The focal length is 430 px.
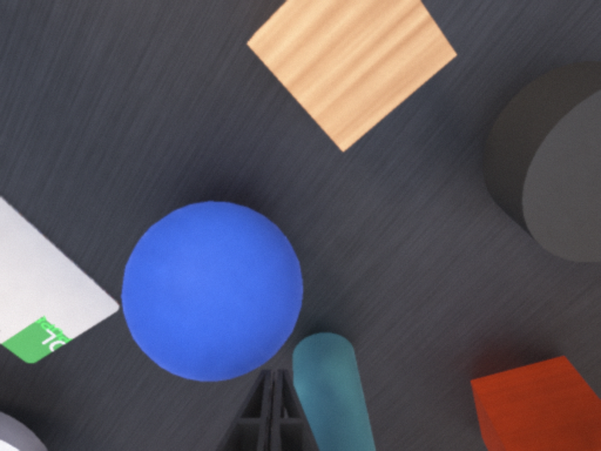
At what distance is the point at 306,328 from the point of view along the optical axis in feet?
0.611

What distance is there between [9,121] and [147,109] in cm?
4.5

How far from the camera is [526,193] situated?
130mm

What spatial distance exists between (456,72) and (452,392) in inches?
5.92

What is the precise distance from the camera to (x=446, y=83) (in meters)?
0.142

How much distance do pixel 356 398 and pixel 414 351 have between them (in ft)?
0.159

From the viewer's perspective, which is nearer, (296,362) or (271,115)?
(271,115)

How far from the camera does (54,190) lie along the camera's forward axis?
0.152m

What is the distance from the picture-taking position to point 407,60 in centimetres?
10.4

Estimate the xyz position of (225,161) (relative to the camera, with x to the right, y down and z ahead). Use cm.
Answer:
(-2.6, -2.2, 15.0)

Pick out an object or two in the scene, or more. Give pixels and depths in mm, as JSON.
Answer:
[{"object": "ball", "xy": [211, 291], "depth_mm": 112}, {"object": "cylinder", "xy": [332, 394], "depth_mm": 158}, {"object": "cube", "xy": [351, 58], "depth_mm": 103}]

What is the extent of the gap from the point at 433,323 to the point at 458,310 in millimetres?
12

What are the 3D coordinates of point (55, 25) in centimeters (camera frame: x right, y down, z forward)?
(-7.3, -6.0, 12.8)

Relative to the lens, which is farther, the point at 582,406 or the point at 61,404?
the point at 61,404

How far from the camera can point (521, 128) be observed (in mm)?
133

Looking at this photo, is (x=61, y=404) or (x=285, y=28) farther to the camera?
(x=61, y=404)

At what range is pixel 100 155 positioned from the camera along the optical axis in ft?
0.483

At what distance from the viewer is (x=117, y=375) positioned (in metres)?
0.194
